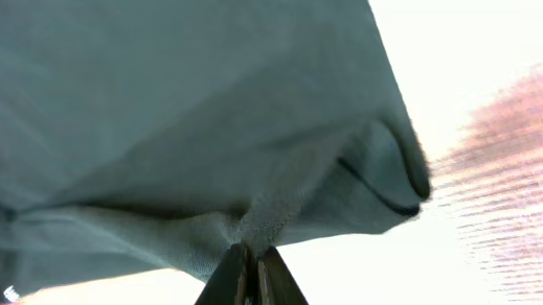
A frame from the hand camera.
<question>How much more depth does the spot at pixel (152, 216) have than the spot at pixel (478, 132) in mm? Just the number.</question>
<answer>95</answer>
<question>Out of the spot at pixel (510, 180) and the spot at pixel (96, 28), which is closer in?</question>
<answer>spot at pixel (510, 180)</answer>
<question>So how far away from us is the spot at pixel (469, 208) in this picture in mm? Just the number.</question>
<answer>166</answer>
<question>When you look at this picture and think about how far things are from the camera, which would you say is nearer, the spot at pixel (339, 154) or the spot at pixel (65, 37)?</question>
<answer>spot at pixel (339, 154)</answer>
